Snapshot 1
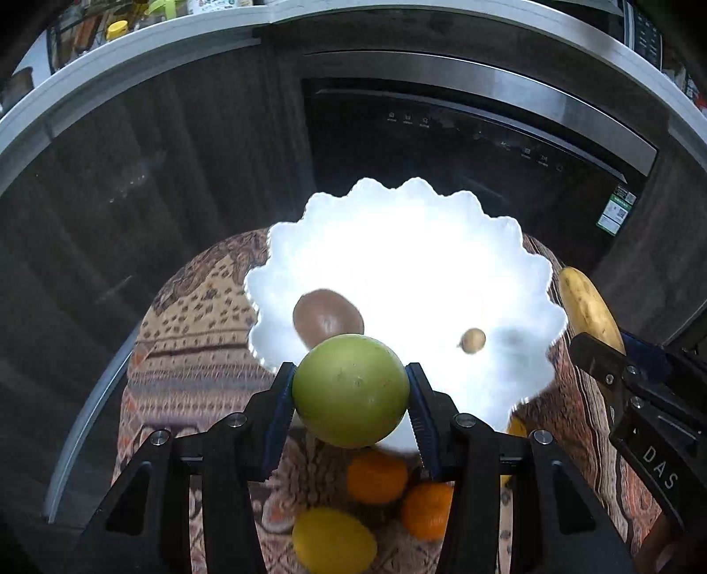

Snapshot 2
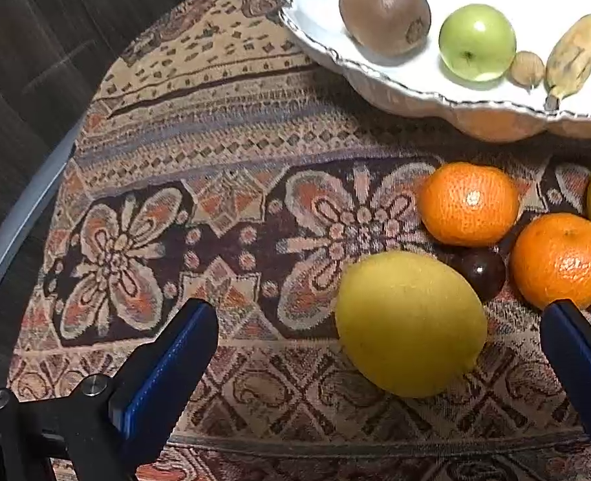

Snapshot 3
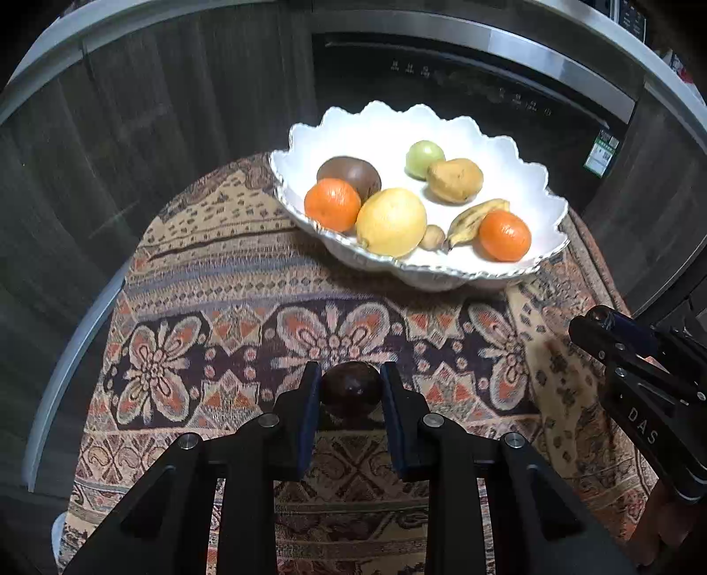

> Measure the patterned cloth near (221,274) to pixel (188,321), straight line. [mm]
52 millimeters
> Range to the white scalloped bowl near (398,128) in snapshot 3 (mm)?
294 millimeters
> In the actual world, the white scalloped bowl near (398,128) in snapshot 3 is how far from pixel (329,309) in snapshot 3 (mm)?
253 millimeters
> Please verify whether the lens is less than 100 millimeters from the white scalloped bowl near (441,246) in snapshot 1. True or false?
False
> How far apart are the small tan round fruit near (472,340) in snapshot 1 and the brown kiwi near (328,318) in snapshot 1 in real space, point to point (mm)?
128 millimeters
